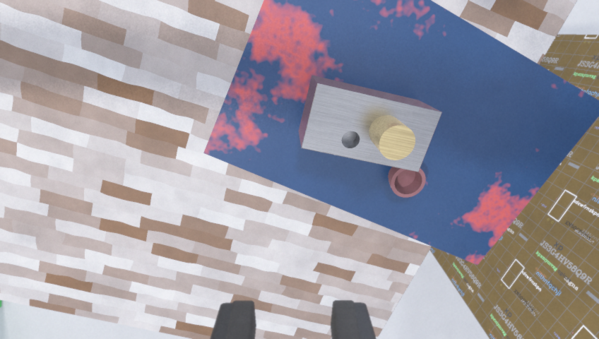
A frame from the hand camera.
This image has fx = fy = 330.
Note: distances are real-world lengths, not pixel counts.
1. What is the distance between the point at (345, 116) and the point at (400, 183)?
13.1 cm
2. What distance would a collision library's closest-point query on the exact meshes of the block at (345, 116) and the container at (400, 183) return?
0.9 cm
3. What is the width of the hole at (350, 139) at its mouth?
1.7 cm
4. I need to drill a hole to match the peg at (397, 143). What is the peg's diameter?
3.0 cm
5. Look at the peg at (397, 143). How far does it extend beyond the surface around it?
3.4 cm
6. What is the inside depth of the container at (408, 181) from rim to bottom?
1.5 cm
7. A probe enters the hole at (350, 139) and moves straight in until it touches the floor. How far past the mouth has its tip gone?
1.5 cm
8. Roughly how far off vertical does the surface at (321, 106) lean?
90°
